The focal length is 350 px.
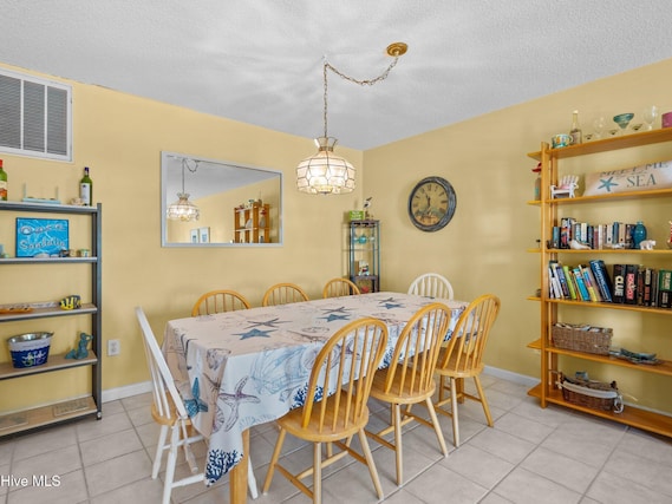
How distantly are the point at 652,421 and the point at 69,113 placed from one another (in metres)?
4.50

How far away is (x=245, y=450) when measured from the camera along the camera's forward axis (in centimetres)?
146

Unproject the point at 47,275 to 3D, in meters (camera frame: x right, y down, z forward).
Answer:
(-2.05, 0.17, 2.45)

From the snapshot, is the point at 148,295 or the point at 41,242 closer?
the point at 41,242

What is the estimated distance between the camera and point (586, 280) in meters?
2.49

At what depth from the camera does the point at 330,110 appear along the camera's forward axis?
3126mm

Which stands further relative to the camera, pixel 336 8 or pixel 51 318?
pixel 51 318

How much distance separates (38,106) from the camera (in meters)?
2.42

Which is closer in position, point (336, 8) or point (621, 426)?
point (336, 8)

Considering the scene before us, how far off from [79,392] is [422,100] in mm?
3572

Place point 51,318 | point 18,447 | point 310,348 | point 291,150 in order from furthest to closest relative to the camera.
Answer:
1. point 291,150
2. point 51,318
3. point 18,447
4. point 310,348

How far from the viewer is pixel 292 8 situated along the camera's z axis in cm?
183

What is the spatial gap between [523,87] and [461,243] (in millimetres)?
1424

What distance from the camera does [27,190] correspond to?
238 cm

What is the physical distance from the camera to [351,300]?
2848mm

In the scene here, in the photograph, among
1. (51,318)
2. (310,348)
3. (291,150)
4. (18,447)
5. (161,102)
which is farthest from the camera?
(291,150)

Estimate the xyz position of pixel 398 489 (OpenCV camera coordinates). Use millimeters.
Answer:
(310, 1180, 1739)

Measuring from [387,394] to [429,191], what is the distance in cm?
248

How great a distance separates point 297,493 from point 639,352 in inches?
98.1

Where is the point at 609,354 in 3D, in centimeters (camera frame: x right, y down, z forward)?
(188, 71, 242)

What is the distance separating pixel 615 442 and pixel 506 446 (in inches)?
27.3

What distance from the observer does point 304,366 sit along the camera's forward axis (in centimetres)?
161

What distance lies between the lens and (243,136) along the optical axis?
341 centimetres
